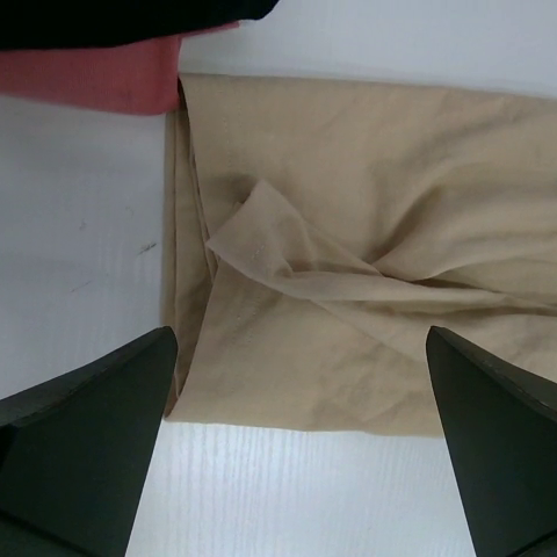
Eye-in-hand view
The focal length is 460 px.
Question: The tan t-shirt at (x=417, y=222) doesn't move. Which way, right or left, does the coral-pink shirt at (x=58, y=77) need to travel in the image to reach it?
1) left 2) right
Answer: 2

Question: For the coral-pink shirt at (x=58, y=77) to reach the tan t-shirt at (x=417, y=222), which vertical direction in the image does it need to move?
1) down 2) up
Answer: 1

